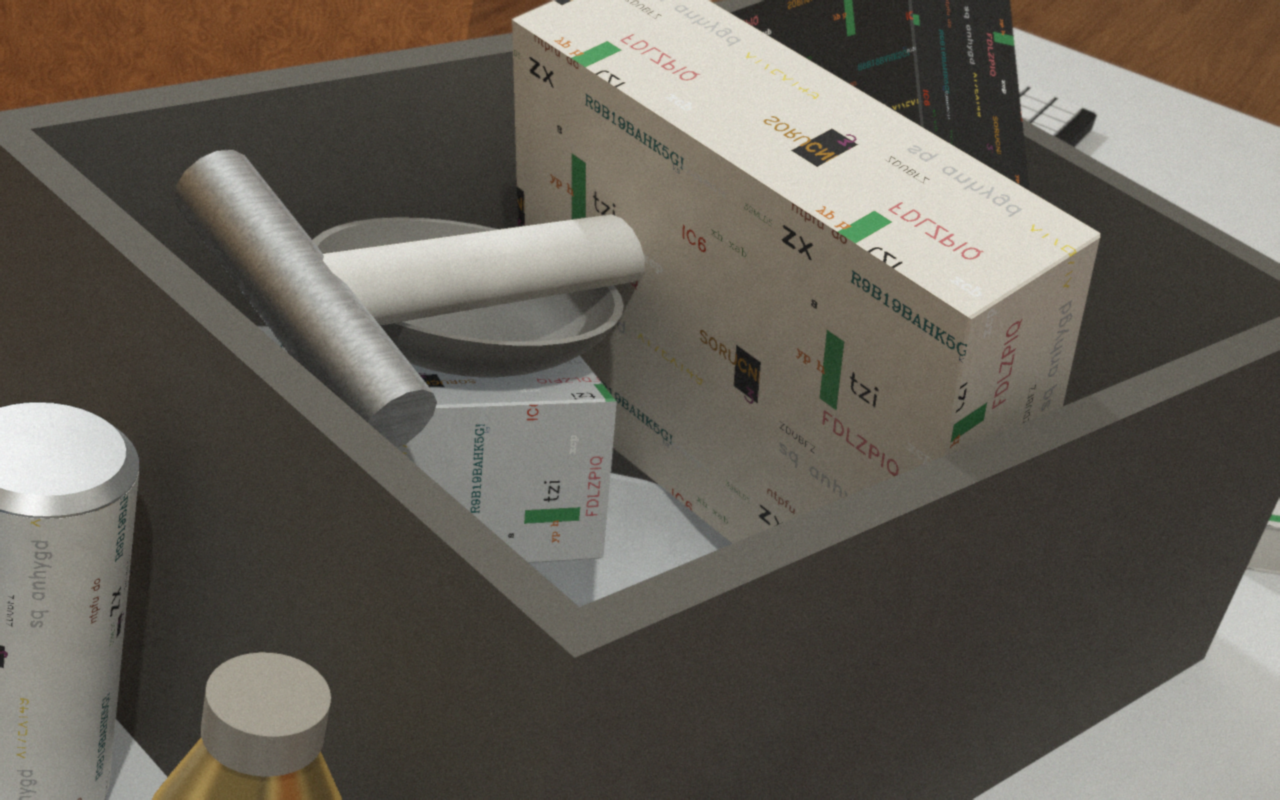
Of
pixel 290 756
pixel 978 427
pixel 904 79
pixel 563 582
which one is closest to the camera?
pixel 290 756

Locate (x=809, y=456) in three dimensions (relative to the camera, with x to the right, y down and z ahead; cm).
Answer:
(5.8, 1.9, 67.9)

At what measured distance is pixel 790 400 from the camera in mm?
672

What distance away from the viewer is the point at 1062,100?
1291 millimetres

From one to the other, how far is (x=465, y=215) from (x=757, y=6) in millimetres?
146

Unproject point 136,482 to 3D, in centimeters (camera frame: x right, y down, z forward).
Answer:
(-14.4, 2.4, 57.1)

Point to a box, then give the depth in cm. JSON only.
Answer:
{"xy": [787, 260], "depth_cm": 63.8}

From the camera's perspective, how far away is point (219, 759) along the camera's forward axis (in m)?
0.48

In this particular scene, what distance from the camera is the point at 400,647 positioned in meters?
0.54

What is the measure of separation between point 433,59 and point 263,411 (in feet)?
0.80

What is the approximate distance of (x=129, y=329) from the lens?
1.969 ft

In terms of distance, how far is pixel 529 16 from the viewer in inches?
27.51

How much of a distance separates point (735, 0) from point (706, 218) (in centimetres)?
24.7

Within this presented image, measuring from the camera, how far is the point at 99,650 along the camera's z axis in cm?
58.7

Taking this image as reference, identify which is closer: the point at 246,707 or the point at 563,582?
the point at 246,707

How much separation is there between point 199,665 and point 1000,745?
28.7 centimetres

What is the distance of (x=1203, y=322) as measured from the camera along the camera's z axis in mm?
779

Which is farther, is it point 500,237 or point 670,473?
point 670,473
